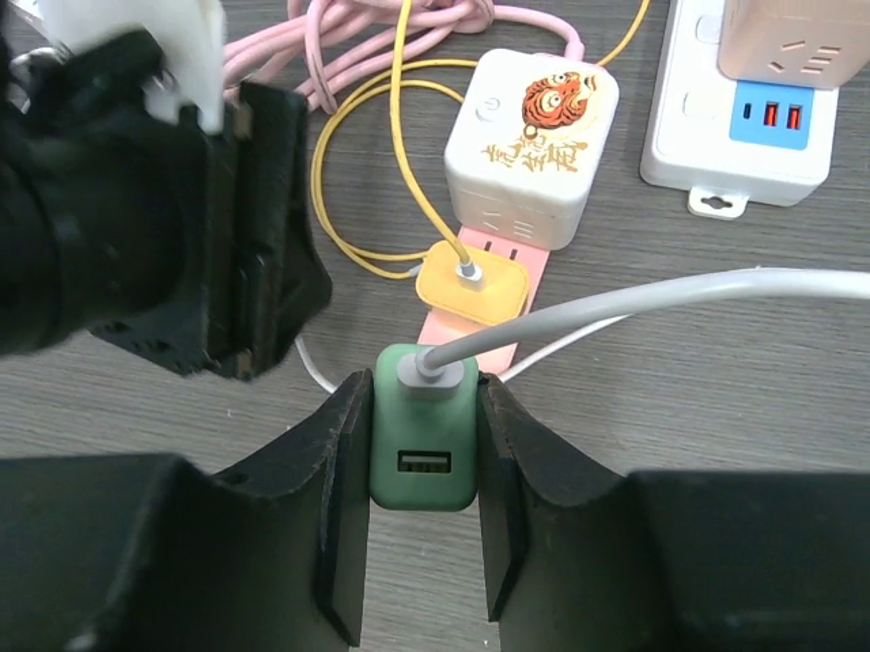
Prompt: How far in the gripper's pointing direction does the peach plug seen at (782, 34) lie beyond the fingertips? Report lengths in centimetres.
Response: Approximately 14.8 centimetres.

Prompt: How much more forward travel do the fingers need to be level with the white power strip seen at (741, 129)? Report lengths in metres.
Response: About 0.144 metres, forward only.

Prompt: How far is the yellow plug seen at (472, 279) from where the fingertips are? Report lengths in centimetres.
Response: Roughly 5.5 centimetres.

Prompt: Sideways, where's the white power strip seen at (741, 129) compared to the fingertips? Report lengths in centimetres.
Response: Something like 14.3 centimetres right.

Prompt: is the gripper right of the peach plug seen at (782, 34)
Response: No

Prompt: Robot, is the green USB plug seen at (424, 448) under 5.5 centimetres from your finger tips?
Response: Yes

